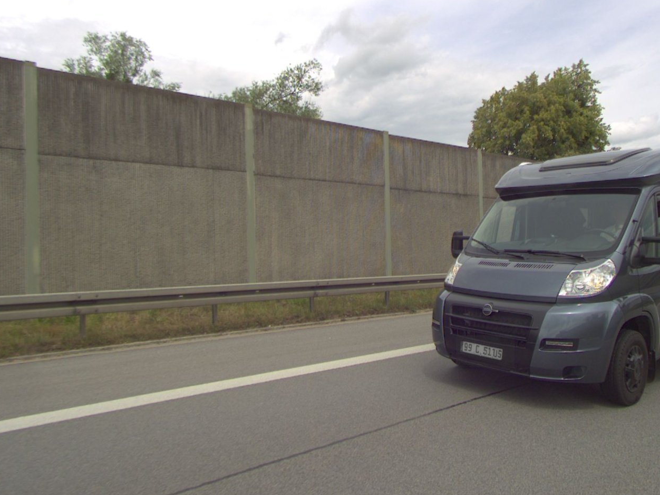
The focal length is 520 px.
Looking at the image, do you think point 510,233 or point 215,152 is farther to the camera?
point 215,152

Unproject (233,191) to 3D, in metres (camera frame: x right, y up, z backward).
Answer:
(-2.00, 1.13, -10.97)

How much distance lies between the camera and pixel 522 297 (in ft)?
16.6

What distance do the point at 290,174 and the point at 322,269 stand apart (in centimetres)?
224

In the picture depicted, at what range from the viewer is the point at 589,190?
18.7 feet

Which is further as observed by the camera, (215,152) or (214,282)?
(215,152)

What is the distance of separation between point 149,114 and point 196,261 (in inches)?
111

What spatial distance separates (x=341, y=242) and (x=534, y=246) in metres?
7.32

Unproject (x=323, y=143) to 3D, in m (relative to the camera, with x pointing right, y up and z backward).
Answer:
(-0.15, 2.37, -12.37)

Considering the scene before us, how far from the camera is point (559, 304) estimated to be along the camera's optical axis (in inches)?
187

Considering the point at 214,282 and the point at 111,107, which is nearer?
the point at 214,282

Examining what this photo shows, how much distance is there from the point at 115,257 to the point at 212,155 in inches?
107

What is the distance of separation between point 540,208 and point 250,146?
21.1 feet

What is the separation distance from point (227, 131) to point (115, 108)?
7.17 ft

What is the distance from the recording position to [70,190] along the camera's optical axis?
916cm

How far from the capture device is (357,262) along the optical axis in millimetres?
12956

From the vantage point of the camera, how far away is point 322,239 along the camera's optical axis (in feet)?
40.4

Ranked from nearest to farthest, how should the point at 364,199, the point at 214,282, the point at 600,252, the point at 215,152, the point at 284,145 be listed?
the point at 600,252 → the point at 214,282 → the point at 215,152 → the point at 284,145 → the point at 364,199

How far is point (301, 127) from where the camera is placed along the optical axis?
12.0 m

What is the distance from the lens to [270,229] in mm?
11490

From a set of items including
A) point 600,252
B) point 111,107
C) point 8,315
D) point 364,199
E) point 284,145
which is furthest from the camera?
point 364,199

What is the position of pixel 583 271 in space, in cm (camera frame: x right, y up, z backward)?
(238, -22, -479)

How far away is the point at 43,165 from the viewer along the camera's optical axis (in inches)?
351
